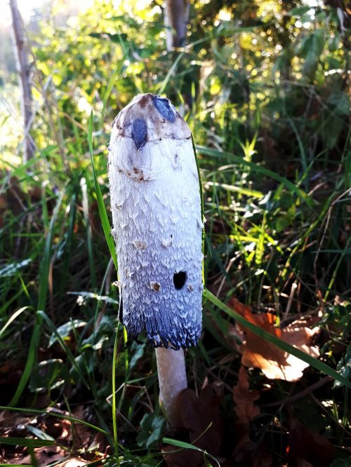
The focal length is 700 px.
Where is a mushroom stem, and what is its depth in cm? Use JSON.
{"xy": [171, 382], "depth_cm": 38.6}
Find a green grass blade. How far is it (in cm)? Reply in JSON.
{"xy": [100, 198], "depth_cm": 35.7}
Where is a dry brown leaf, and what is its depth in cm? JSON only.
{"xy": [269, 351], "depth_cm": 39.2}
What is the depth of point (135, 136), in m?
0.321
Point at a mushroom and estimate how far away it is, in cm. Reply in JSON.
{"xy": [156, 234], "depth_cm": 32.9}
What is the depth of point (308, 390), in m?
0.385
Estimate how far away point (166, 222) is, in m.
0.328
